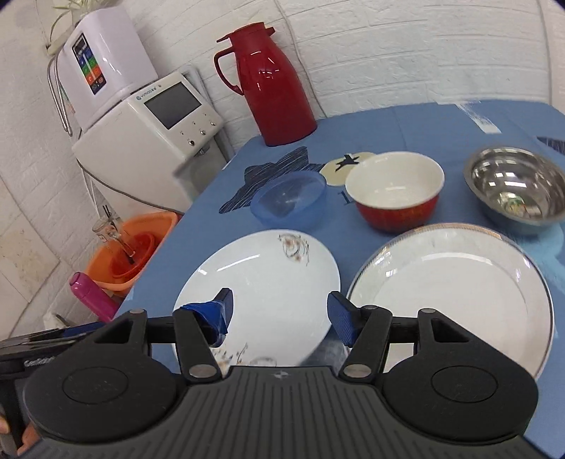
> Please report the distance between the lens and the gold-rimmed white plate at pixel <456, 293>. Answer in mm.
187 mm
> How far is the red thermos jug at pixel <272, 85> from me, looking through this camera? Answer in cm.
52.0 cm
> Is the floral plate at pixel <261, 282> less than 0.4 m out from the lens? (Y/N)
Y
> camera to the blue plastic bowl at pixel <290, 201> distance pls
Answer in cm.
37.9 cm
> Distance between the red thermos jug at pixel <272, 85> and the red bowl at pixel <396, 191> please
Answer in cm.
38.5 cm
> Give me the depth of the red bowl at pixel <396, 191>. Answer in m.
0.301 m
